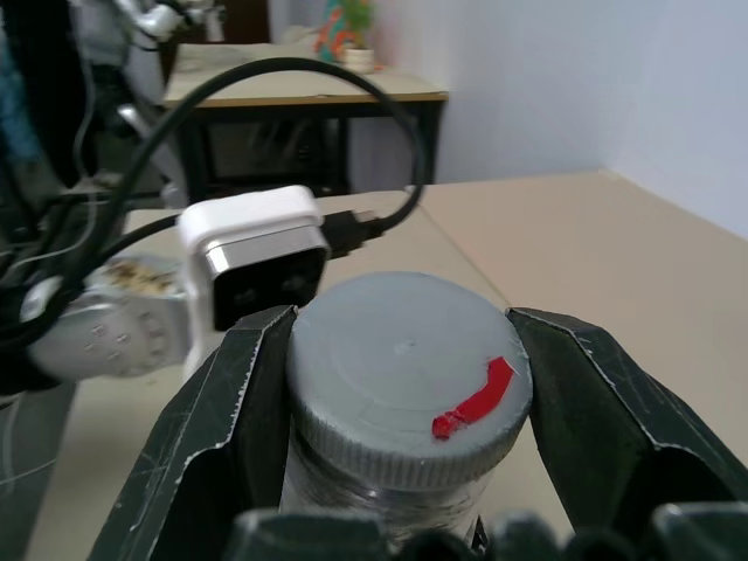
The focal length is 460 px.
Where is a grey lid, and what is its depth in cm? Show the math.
Position in the image: (403, 375)
Edge pixels: (289, 380), (531, 380)
Span in the image = 531 − 289 = 242 px
True span ≈ 4.3 cm
Distance from the camera = focal length × true span / span in the image = 460 × 4.3 / 242 = 8.2 cm
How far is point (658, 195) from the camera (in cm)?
70.8
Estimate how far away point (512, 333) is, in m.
0.091
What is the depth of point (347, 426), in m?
0.074
